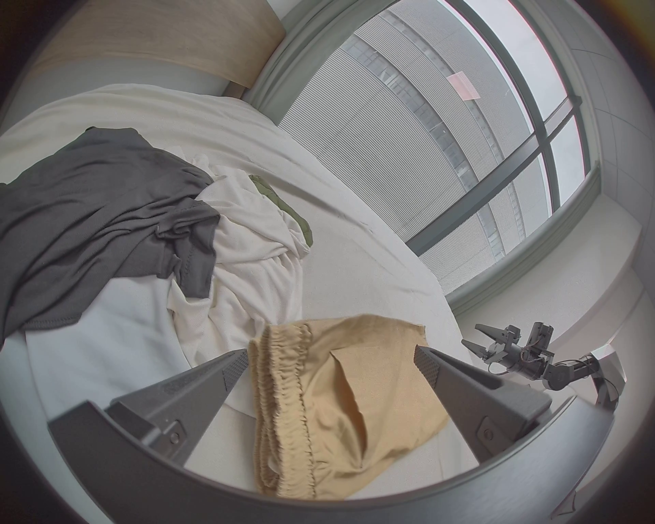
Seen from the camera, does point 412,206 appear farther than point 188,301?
Yes

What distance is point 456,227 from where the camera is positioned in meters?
1.150

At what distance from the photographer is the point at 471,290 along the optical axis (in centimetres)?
140.1

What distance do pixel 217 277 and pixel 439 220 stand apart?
1527 mm

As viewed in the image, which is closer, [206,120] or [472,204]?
[206,120]

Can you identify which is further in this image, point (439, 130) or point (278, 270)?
point (439, 130)

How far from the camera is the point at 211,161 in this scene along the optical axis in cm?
25.0

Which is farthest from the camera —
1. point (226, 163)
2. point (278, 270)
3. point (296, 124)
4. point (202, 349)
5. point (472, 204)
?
point (472, 204)

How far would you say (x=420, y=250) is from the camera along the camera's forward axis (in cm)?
131.2

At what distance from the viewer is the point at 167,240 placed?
0.114m

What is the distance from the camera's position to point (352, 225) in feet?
1.803

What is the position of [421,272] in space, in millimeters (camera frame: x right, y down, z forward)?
(590, 60, 1012)

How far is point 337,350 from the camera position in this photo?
17.6cm

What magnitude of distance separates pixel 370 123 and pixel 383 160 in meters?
0.250

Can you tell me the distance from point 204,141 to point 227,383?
404 mm

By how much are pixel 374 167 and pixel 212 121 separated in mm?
972

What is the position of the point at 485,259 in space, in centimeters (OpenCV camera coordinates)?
(160.1, -3.6, 139.5)

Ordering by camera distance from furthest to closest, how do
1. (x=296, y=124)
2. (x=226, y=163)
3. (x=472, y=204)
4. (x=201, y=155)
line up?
1. (x=472, y=204)
2. (x=296, y=124)
3. (x=226, y=163)
4. (x=201, y=155)

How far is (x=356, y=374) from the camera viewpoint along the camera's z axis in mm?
170

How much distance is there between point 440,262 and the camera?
145.3cm

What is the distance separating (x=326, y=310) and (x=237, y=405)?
0.560ft

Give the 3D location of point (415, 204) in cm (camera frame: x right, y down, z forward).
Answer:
(66.5, -43.6, 120.1)

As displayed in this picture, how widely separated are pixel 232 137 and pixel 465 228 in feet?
5.427
